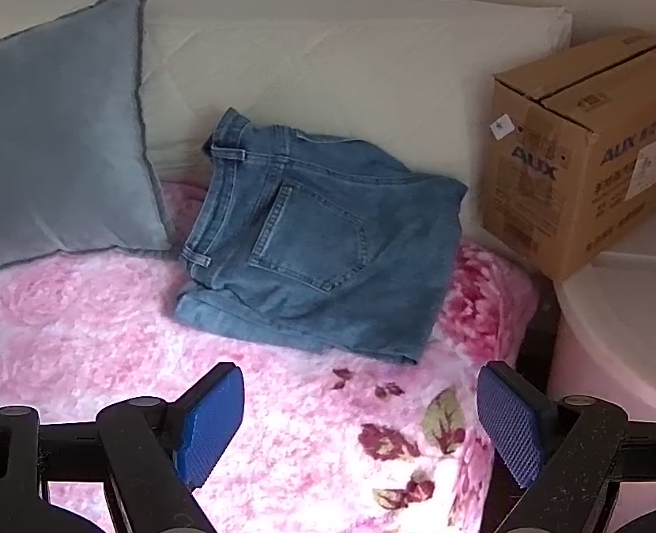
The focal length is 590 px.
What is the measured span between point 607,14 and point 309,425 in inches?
30.03

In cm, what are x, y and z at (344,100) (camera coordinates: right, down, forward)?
(2.3, -23.7, 82.2)

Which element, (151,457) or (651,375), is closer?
(151,457)

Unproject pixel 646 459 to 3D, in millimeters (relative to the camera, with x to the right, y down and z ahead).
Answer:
(49, 31, 79)

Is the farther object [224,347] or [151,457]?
[224,347]

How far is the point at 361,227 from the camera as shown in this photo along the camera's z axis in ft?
2.58

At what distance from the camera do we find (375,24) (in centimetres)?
79.8

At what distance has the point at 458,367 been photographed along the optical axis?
0.70 meters

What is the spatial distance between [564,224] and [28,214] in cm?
75.5

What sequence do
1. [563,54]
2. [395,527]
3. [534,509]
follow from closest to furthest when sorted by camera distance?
1. [534,509]
2. [395,527]
3. [563,54]

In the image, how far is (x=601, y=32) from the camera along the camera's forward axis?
2.728 feet

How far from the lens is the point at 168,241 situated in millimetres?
876

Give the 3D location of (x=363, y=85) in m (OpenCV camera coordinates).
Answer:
(0.049, -0.255, 0.809)

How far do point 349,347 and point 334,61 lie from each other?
0.41 m

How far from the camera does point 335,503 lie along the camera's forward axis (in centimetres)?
59.0

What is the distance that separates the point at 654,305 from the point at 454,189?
12.87 inches

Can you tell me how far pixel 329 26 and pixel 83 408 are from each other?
0.63 metres

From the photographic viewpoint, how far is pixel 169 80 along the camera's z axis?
909 mm

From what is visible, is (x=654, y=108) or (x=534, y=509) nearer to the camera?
(x=534, y=509)

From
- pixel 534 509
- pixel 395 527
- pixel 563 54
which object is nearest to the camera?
pixel 534 509

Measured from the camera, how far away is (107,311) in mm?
782

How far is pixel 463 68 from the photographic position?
76.4 centimetres

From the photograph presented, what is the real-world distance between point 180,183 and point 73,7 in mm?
436
